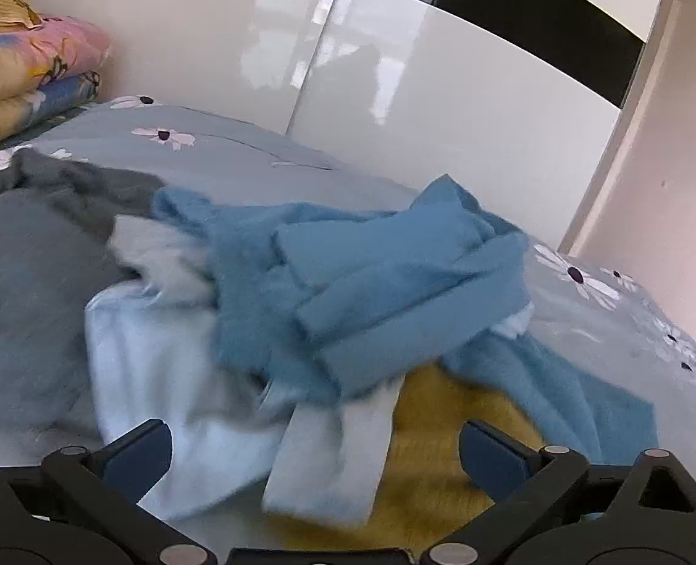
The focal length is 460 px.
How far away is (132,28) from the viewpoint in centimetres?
112.4

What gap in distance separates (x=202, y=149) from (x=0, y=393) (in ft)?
2.29

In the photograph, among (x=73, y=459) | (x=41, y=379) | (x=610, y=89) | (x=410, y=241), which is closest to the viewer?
(x=73, y=459)

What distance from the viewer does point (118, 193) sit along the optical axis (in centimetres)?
39.2

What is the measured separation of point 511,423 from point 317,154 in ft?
2.75

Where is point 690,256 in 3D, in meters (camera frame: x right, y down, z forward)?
(1.954, -0.180, 2.102)

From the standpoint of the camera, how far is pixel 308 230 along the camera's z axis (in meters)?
0.34

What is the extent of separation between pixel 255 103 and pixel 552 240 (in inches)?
43.70

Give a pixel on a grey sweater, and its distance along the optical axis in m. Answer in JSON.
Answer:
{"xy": [0, 293], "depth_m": 0.171}

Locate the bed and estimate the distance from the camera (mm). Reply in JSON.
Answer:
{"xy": [253, 145], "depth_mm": 897}

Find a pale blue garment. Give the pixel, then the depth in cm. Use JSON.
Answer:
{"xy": [167, 380], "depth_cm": 19.2}

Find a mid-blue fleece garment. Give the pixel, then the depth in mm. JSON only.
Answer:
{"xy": [377, 293], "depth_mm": 267}

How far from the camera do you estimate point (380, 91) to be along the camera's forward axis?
1302mm

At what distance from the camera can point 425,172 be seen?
1.43 m

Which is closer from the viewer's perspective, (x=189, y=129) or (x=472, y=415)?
(x=472, y=415)

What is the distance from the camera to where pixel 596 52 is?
1.25 meters

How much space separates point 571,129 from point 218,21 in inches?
46.00

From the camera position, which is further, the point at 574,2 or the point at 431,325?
the point at 574,2

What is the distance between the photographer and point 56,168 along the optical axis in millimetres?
339

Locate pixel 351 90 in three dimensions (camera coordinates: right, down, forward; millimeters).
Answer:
(14, -572, 1295)

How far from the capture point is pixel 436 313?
0.911 feet
